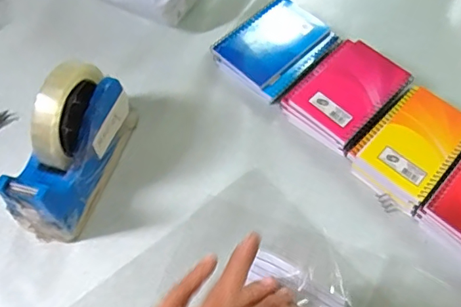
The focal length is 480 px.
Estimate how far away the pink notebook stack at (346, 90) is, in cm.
56.6
